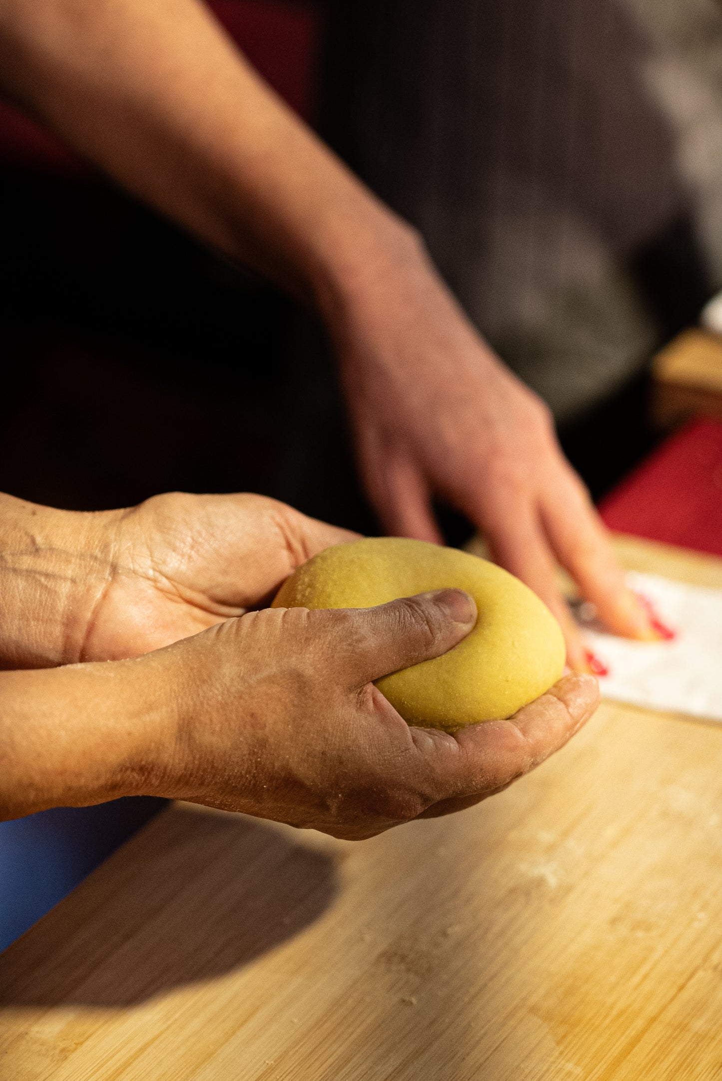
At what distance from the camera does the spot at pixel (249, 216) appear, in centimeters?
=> I'd estimate 77.7cm.
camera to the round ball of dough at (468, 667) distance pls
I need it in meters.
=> The depth is 0.570m.
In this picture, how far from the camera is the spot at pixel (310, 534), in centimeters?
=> About 63.9cm from the camera.
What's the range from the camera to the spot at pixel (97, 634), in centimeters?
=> 60.1cm.
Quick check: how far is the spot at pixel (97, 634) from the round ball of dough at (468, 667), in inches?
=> Somewhere around 5.6in.
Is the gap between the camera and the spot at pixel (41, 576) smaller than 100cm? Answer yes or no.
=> yes
